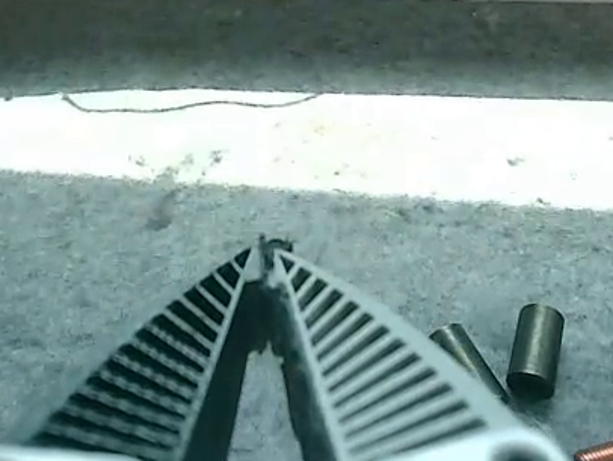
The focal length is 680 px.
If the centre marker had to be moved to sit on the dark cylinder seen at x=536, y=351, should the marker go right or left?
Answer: right
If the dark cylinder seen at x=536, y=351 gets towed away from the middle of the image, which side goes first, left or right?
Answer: right
